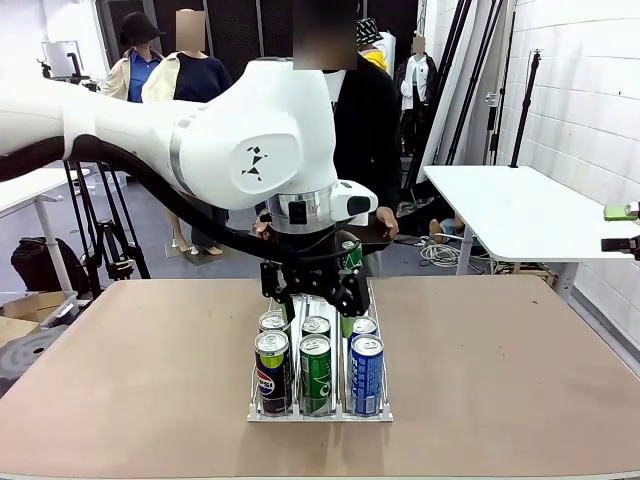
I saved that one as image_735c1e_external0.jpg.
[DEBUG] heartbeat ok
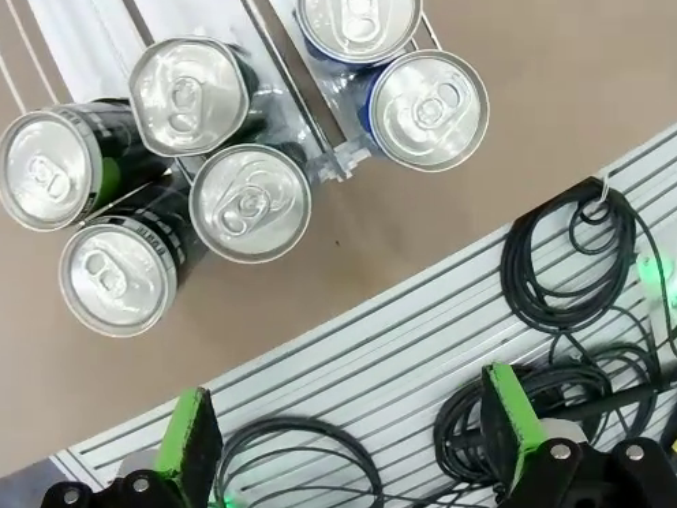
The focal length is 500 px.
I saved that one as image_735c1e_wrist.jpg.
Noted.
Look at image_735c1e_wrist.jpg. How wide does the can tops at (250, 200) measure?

The real-world width of the can tops at (250, 200) is close to 5.1 centimetres.

